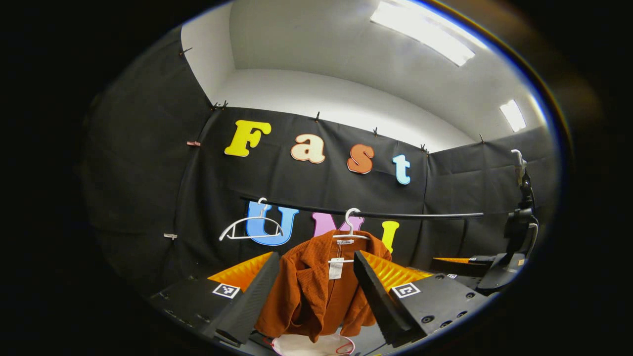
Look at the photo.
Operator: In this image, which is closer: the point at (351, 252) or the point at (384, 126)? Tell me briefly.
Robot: The point at (351, 252).
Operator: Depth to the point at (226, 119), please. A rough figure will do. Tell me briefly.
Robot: About 1026 millimeters.
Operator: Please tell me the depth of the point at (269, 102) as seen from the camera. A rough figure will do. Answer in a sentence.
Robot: I'd say 1666 millimeters.
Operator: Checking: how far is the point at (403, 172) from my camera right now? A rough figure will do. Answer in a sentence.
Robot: It's about 1096 millimeters away.
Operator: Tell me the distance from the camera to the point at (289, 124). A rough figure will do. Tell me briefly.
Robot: Maybe 1094 millimeters.
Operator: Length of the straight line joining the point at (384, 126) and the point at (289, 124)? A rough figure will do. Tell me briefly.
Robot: Roughly 1278 millimeters in a straight line.
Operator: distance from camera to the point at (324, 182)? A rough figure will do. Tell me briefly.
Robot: 1024 millimeters from the camera.
